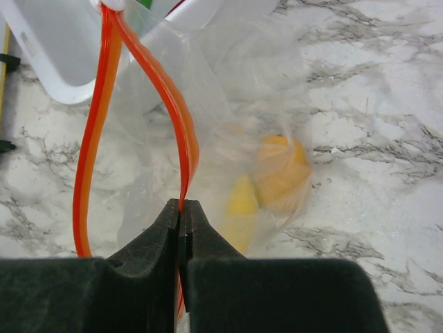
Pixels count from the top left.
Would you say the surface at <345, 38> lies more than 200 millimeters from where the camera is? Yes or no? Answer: yes
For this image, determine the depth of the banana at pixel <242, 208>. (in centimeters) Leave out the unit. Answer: 36.7
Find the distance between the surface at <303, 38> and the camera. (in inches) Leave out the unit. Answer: 15.7
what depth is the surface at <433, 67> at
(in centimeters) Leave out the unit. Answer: 36.1
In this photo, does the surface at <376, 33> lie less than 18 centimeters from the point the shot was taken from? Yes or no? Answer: no
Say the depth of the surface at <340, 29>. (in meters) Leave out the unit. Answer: 0.390
